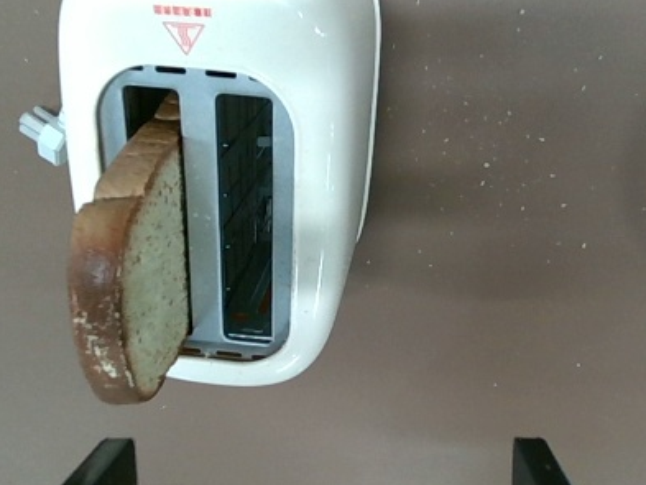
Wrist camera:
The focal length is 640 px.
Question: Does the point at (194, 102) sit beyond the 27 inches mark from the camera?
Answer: no

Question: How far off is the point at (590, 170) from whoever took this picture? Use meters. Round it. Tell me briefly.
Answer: The distance from the camera to the point at (590, 170) is 0.42 meters.

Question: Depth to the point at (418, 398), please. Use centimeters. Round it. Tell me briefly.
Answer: Seen from the camera, the point at (418, 398) lies at a depth of 53 centimeters.

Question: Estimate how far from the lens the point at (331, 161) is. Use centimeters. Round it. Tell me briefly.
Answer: Seen from the camera, the point at (331, 161) lies at a depth of 28 centimeters.

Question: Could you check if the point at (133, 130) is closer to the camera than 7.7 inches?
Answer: no

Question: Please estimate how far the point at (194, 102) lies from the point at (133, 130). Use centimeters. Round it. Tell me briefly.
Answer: The distance separating the point at (194, 102) and the point at (133, 130) is roughly 3 centimeters.

